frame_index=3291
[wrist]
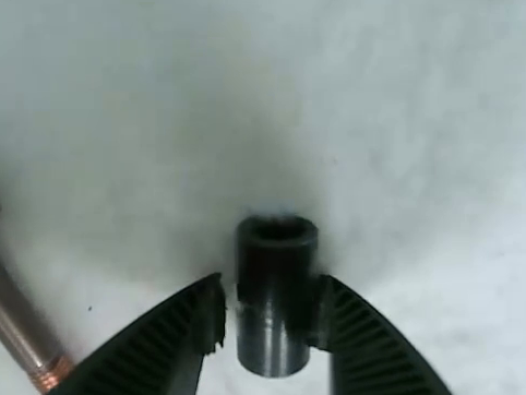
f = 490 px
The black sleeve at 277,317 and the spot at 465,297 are five centimetres apart.
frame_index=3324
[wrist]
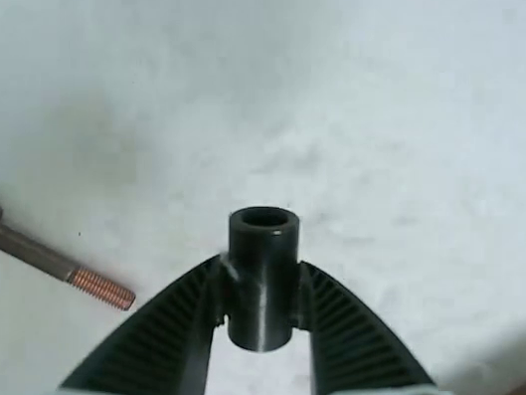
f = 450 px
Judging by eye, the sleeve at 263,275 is twelve centimetres from the camera.
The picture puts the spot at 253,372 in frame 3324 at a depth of twenty-one centimetres.
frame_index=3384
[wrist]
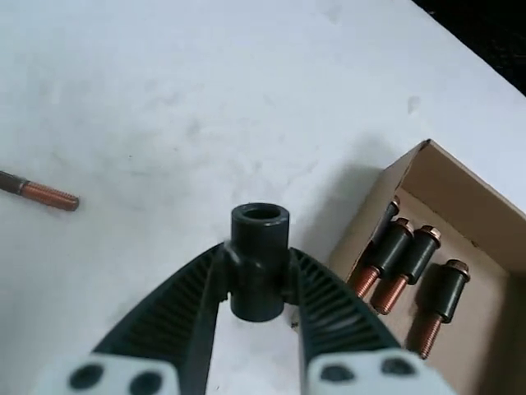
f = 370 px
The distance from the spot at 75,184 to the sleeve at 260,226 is fourteen centimetres.
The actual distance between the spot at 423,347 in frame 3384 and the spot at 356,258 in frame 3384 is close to eight centimetres.
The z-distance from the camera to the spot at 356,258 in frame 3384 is twenty-one centimetres.
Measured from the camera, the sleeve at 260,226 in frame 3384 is twelve centimetres away.
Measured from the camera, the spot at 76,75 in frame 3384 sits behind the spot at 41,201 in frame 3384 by four centimetres.
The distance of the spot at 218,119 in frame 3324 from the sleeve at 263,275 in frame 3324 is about eight centimetres.
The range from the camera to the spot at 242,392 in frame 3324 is twenty-one centimetres.
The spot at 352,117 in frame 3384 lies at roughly twenty-nine centimetres from the camera.
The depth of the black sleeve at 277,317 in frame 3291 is eleven centimetres.
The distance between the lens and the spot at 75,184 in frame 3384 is twenty-one centimetres.
